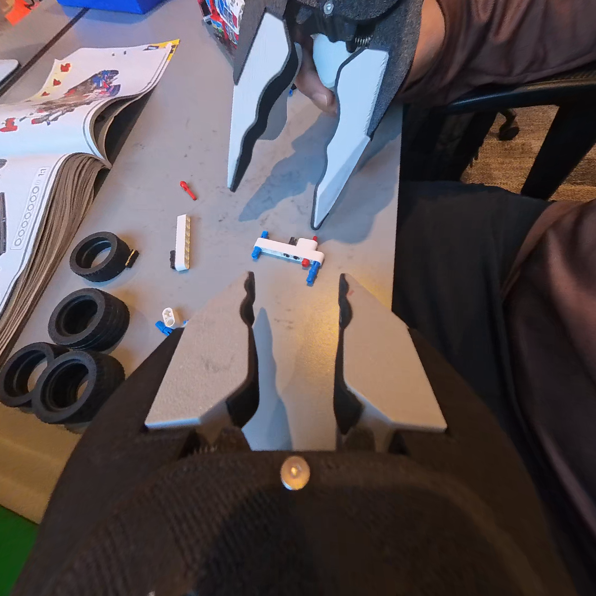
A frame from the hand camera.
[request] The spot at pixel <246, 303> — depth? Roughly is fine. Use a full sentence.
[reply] The depth of the spot at pixel <246, 303> is 11 cm.
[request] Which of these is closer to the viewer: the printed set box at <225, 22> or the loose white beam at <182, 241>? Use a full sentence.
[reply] Measured from the camera, the closer of the printed set box at <225, 22> and the loose white beam at <182, 241> is the loose white beam.
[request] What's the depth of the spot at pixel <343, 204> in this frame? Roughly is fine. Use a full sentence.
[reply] The estimated depth of the spot at pixel <343, 204> from the camera is 21 cm.
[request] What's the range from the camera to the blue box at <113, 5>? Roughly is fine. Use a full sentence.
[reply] In this image, the depth of the blue box at <113, 5> is roughly 44 cm.
